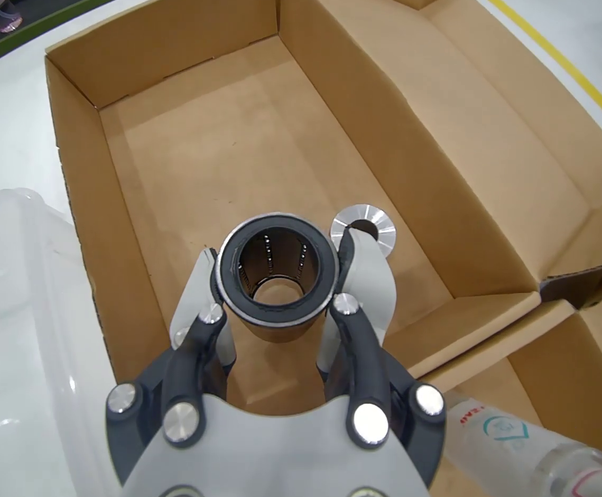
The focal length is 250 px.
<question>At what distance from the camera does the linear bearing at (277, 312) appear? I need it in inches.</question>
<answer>3.9 inches.</answer>
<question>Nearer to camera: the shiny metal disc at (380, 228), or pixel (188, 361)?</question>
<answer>Pixel (188, 361).</answer>
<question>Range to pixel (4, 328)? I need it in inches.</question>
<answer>7.1 inches.</answer>
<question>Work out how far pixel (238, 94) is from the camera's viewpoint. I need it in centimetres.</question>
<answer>23.7 centimetres.</answer>
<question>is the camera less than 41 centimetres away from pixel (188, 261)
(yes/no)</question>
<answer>Yes.</answer>
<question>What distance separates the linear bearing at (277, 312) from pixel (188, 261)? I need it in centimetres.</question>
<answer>12.5 centimetres.</answer>
